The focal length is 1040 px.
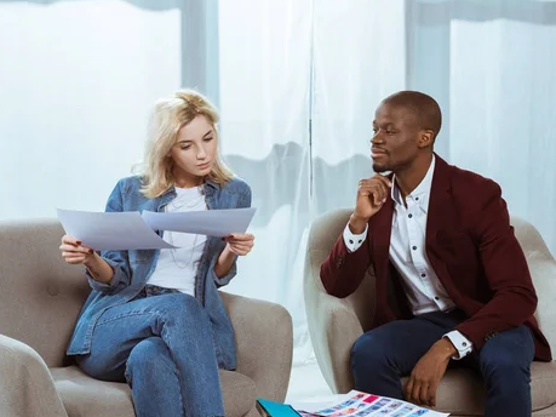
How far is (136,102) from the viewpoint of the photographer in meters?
3.70

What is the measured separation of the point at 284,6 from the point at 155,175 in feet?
5.10

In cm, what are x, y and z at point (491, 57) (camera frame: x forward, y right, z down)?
(441, 91, -64)

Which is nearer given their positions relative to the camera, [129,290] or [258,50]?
[129,290]

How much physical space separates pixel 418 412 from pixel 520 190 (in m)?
2.61

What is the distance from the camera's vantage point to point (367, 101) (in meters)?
4.17

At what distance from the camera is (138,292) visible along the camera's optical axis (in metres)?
2.55

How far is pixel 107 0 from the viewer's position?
3.62 m

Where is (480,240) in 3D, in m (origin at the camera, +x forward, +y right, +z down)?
(2.61, 0.51, 0.08)

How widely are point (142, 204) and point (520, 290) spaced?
3.16 feet

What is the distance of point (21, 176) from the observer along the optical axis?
140 inches

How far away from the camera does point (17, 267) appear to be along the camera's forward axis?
2585 millimetres

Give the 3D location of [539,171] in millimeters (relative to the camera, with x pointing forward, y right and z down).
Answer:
(4565, 1152, -163)

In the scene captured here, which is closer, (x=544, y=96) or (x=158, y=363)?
(x=158, y=363)

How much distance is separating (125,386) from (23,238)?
52 centimetres

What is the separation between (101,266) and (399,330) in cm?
75

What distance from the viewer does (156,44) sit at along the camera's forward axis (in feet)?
12.2

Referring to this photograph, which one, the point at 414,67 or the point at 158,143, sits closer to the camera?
the point at 158,143

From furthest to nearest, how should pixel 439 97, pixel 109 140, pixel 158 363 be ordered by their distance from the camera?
pixel 439 97 > pixel 109 140 > pixel 158 363

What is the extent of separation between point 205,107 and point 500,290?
0.86 meters

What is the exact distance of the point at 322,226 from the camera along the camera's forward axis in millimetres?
2941

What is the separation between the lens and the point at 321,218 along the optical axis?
9.73 ft

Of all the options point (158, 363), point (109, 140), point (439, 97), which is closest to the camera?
point (158, 363)
